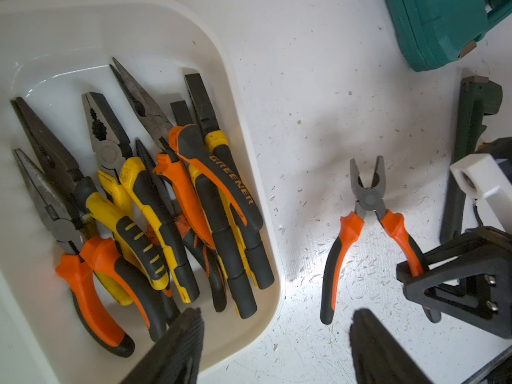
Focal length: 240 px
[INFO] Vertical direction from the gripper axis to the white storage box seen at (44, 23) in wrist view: Up
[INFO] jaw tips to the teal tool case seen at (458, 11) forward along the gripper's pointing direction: 23 centimeters
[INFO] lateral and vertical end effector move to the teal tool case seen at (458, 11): Right: 18 centimeters and up: 12 centimeters
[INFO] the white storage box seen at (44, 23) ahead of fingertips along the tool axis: 10 centimeters
